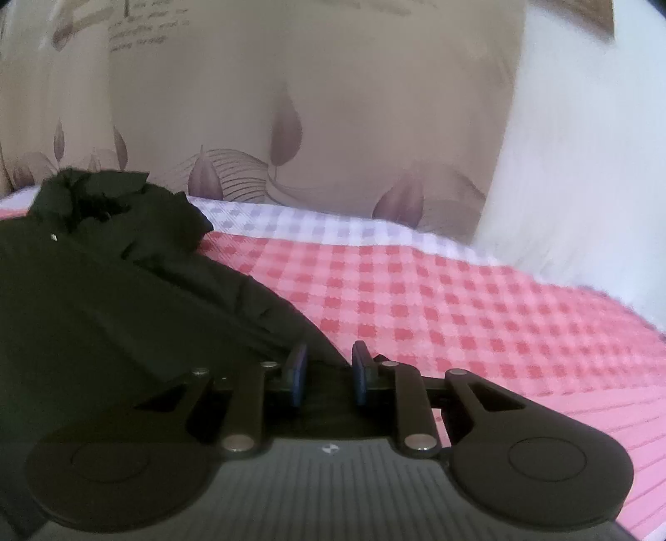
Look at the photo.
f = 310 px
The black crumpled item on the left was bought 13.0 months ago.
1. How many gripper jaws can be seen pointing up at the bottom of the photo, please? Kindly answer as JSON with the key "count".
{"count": 2}
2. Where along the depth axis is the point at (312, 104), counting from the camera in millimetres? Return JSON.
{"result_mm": 267}
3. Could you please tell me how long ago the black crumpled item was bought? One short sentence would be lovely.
It was bought 13.0 months ago.
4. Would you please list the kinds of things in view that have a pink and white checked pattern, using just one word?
Fabric
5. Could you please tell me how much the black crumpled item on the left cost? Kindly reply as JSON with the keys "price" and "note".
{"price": null, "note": "The price cannot be told from the photo."}
